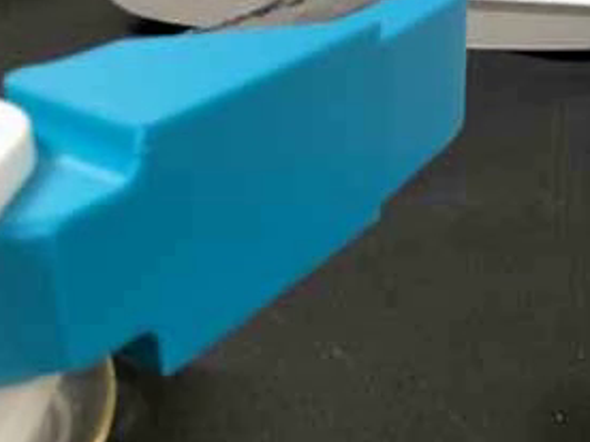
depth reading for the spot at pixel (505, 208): 337mm
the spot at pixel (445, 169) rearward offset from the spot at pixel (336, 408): 78mm
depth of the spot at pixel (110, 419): 281mm
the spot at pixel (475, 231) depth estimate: 329mm
